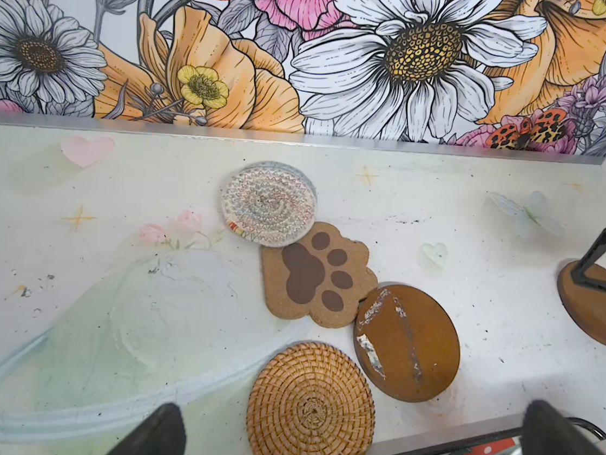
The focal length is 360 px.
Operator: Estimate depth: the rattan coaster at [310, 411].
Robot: ~31.6 cm
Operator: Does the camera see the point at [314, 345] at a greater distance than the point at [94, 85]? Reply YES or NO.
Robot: NO
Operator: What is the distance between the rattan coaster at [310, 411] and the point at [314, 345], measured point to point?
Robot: ~5.3 cm
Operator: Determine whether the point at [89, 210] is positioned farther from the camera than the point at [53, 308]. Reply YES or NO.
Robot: YES
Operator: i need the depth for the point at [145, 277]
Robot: ~37.4 cm
